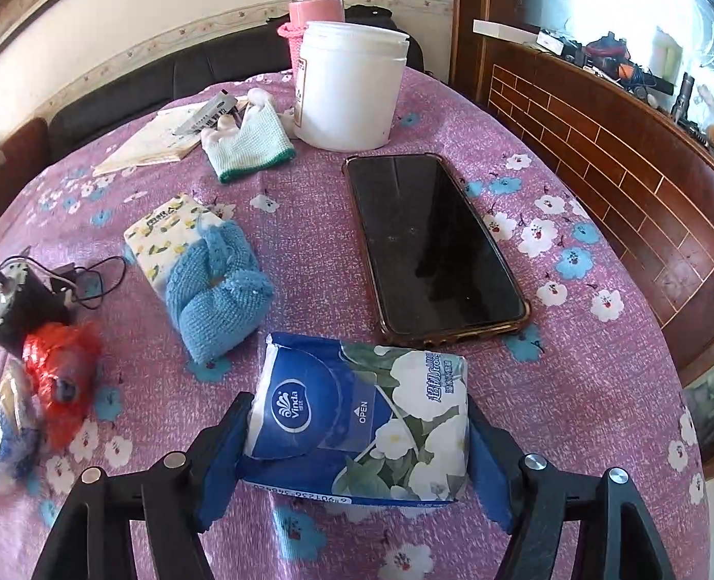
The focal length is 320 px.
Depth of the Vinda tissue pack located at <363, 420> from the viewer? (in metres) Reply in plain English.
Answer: The estimated depth of the Vinda tissue pack located at <363, 420> from the camera is 0.090 meters.
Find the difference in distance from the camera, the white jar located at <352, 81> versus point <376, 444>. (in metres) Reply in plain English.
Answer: From the camera, the white jar located at <352, 81> is more distant than point <376, 444> by 0.108 meters.
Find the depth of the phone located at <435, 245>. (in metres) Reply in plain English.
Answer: The z-distance from the camera to the phone located at <435, 245> is 0.166 meters.
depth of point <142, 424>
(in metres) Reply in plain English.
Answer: From the look of it, point <142, 424> is 0.112 meters from the camera.
